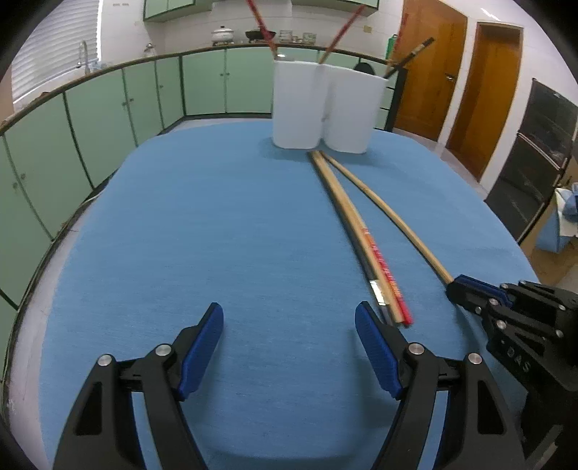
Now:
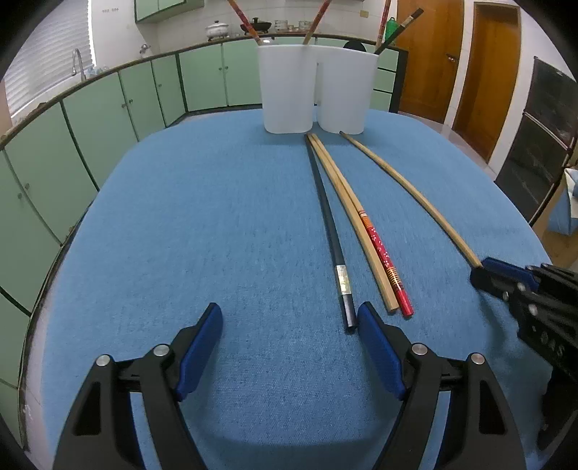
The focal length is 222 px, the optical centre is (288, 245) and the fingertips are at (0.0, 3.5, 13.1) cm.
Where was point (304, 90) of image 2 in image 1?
[315, 108]
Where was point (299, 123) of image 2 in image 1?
[307, 140]
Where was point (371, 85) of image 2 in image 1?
[378, 107]
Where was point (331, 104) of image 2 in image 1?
[339, 124]
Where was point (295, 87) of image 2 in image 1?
[307, 104]
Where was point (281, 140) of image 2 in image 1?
[289, 155]
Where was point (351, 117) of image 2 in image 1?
[356, 137]
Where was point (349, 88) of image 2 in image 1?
[358, 109]
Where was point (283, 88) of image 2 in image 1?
[295, 105]
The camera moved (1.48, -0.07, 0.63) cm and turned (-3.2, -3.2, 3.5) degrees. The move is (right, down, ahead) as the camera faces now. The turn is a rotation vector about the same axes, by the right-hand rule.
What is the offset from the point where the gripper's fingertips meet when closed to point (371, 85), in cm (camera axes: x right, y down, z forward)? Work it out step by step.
Match in image 1: (378, 107)
Lens distortion: too large to triangulate
Depth by eye ≈ 21.0 cm
Right of the camera ≈ 10.4 cm
Down from the camera ≈ -20.0 cm
Offset = (right, down, depth) − fingertips = (10.4, -20.0, 21.0) − (0.0, 3.5, 13.1) = (10.4, -23.5, 7.9) cm
Between the fingers? no
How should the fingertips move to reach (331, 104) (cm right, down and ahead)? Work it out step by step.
Match in image 1: (339, 124)
Lens distortion: too large to triangulate
Depth by eye ≈ 23.7 cm
Right of the camera ≈ 5.5 cm
Down from the camera ≈ -17.9 cm
Offset = (right, down, depth) − fingertips = (5.5, -17.9, 23.7) − (0.0, 3.5, 13.1) = (5.5, -21.4, 10.6) cm
Between the fingers? no
